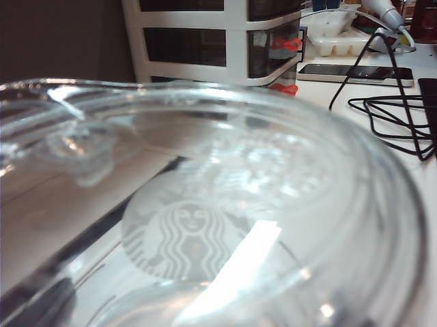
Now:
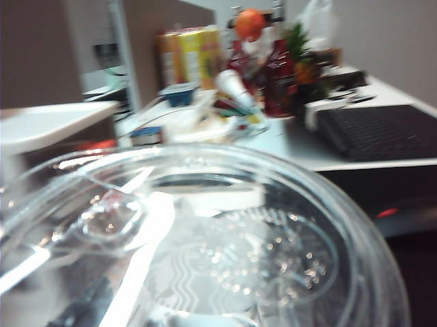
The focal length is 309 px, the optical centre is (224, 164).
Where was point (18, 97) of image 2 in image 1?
out of view
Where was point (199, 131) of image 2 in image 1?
[341, 38]
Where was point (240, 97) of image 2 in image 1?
[388, 12]
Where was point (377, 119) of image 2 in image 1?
out of view
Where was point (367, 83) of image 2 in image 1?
out of view
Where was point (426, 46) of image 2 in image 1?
out of view
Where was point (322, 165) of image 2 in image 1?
out of view
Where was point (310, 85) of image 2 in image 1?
out of view
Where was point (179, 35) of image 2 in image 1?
out of view
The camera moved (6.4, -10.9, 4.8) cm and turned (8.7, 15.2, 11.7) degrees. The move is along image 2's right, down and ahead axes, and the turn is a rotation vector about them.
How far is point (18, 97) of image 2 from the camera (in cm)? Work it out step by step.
Same point in image 1: out of view, so can't triangulate
Estimated depth ≈ 40.4 cm
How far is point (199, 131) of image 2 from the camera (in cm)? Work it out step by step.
Same point in image 1: (341, 38)
Lens distortion: small
With the camera's turn undone = (341, 38) rotated by (-8.7, -15.2, -11.7) degrees = (231, 84)
Shift in y = 84 - 131 = -47 px
Pixels from centre = 84 - 164 = -80 px
Depth = (focal length * move down - pixels from centre * move ahead) / shift = (309 * (-10.9) - (-80) * 4.8) / (-47) = (-3368.1 - (-384)) / (-47) = -2984.1 / (-47) = 63.5 cm
